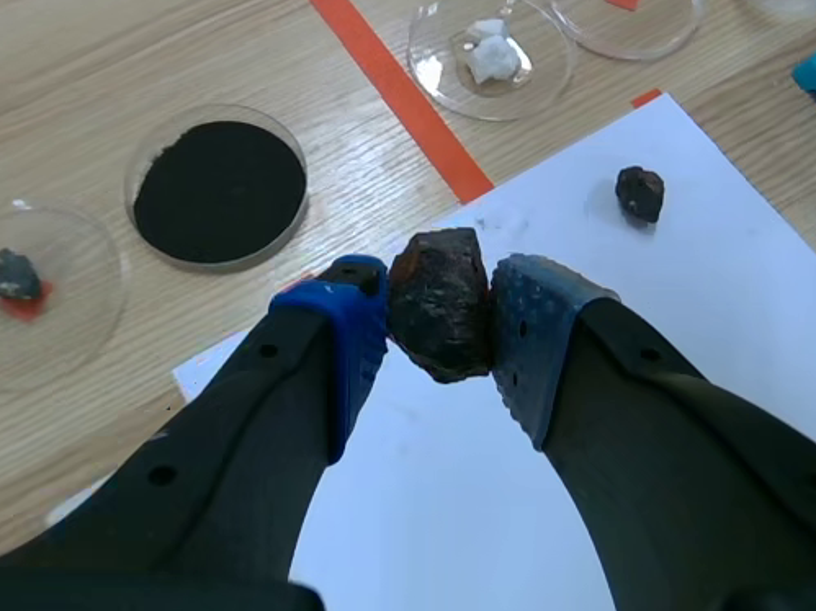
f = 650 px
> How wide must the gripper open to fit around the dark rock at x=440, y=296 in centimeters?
2.2 cm
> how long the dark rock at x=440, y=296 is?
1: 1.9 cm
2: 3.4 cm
2
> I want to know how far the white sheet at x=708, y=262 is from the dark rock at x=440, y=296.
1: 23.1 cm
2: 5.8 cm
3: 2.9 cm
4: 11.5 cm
1
